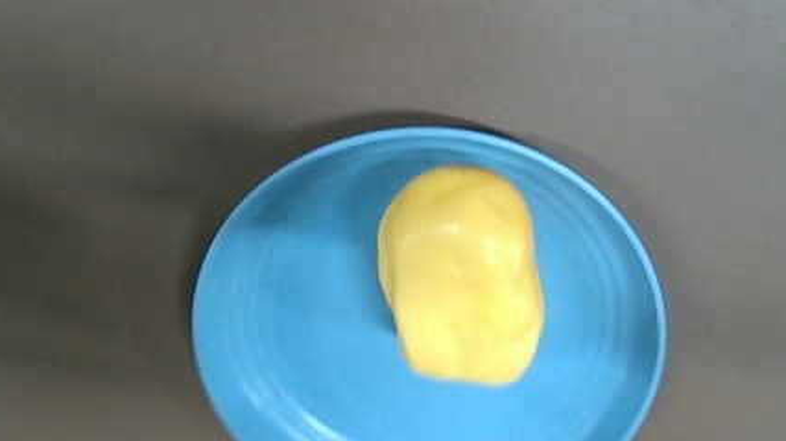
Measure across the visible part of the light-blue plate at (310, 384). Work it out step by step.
True size ≈ 19.3 cm
Edges: (194, 328), (665, 328)
Size in the image = 665 − 194 = 471 px
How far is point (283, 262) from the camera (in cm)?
30.3
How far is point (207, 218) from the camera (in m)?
0.31
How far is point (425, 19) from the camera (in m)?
0.27
